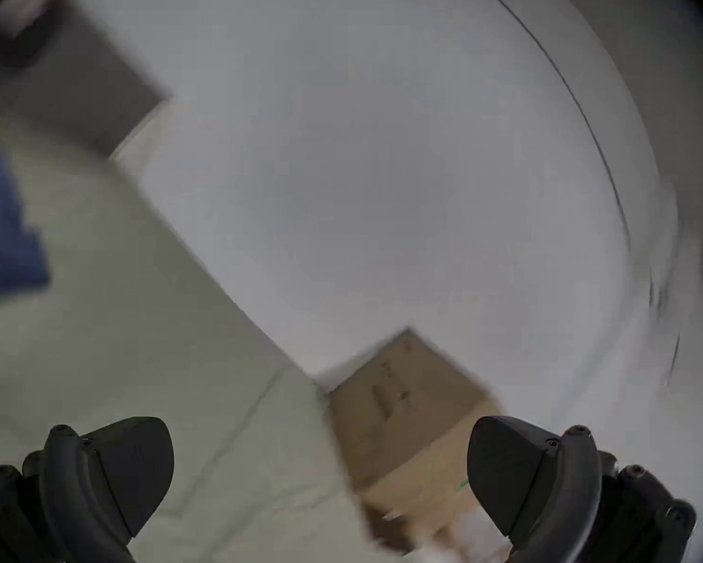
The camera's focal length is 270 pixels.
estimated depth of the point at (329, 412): 921 mm
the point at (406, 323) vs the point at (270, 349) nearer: The point at (270, 349)
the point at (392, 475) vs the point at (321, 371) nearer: The point at (392, 475)
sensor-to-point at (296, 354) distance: 1116 mm
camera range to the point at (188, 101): 831 mm
